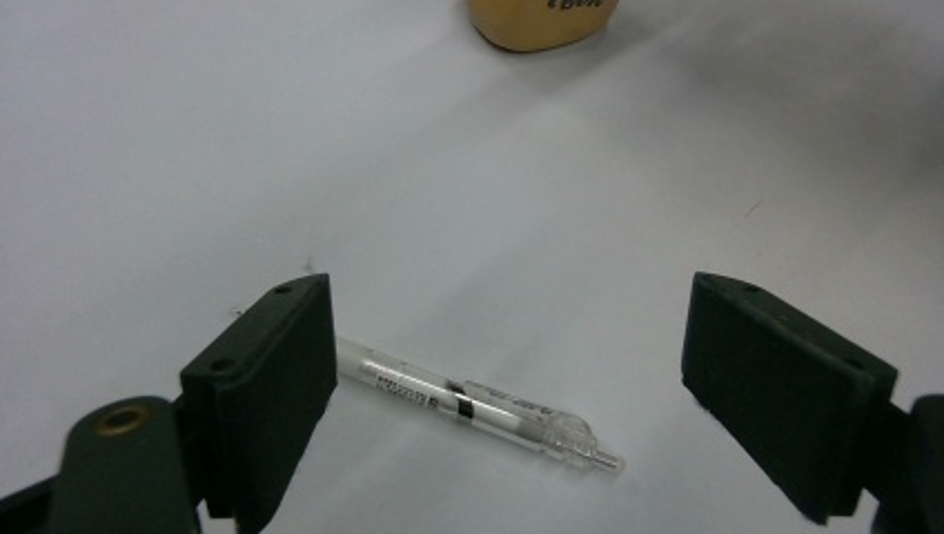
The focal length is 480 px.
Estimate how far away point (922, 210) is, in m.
0.227
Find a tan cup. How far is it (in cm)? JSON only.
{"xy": [522, 25], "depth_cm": 23.3}
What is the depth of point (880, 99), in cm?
25.8
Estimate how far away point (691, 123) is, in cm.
24.0
